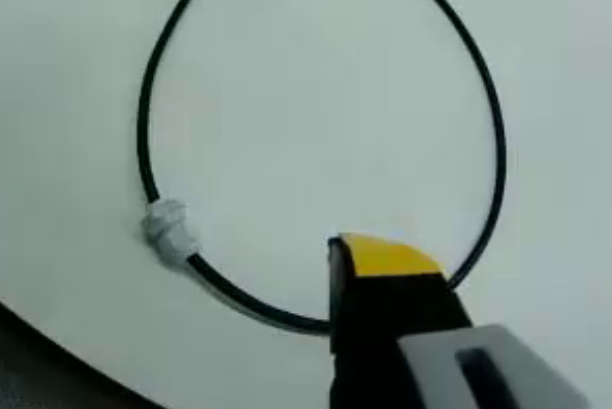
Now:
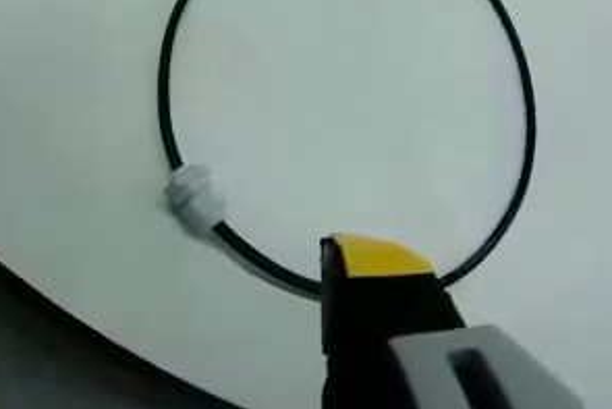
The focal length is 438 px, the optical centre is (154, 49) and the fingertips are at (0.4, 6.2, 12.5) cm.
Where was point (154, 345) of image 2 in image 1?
[127, 369]
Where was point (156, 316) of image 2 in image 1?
[130, 342]
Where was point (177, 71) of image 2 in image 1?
[157, 108]
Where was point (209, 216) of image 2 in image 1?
[183, 248]
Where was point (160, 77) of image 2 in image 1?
[140, 113]
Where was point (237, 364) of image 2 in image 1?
[209, 390]
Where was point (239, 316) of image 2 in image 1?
[211, 344]
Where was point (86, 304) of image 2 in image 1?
[60, 325]
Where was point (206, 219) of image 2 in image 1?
[180, 250]
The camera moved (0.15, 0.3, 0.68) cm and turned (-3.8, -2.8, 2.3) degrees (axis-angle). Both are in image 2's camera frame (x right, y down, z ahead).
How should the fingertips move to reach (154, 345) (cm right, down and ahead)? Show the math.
Same point in image 1: (127, 369)
Lens distortion: too large to triangulate
Depth ≈ 16.5 cm
Right of the camera ≈ 0.0 cm
Down from the camera ≈ 13.4 cm
Offset = (right, down, depth) - fingertips = (0.0, 13.4, 16.5) - (0.4, 6.2, 12.5) = (-0.4, 7.2, 4.0) cm
Between the fingers? no
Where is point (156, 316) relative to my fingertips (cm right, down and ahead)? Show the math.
Same point in image 1: (130, 342)
Lens distortion: too large to triangulate
Depth ≈ 17.4 cm
Right of the camera ≈ 0.1 cm
Down from the camera ≈ 12.2 cm
Offset = (right, down, depth) - fingertips = (0.1, 12.2, 17.4) - (0.4, 6.2, 12.5) = (-0.3, 6.0, 4.9) cm
Between the fingers? no
